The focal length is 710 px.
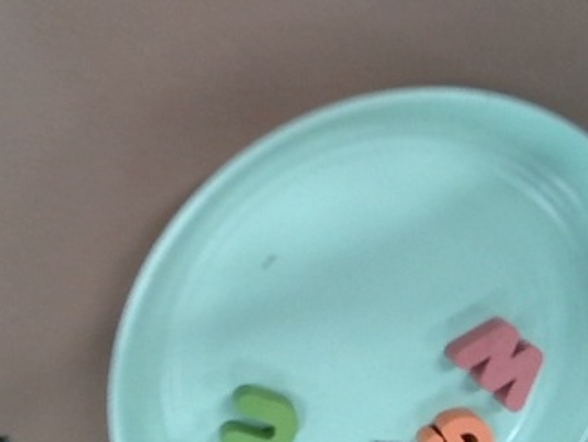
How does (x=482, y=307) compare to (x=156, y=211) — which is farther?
(x=482, y=307)

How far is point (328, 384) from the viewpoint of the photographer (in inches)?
9.95

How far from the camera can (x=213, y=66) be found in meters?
0.23

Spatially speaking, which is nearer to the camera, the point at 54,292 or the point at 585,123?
the point at 54,292

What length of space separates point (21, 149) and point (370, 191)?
4.52 inches

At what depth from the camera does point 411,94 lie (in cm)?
21.4

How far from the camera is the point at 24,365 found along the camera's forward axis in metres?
0.23

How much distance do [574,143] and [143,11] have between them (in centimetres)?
14.3

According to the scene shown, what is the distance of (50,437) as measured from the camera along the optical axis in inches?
9.53

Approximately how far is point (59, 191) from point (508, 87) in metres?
0.16

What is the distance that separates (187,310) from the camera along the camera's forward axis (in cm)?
23.3

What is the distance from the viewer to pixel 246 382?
0.805ft

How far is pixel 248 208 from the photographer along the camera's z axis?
0.23 meters

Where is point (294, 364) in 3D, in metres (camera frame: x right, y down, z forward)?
(0.000, 0.050, 0.248)

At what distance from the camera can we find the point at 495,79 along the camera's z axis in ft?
0.81

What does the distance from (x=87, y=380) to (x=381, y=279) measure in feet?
0.35

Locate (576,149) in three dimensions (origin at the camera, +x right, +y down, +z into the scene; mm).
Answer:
(90, -23, 234)

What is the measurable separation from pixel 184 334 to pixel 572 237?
139mm

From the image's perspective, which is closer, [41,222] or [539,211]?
[41,222]

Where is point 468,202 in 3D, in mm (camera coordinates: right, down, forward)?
(59, -6, 246)

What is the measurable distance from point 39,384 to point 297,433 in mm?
91
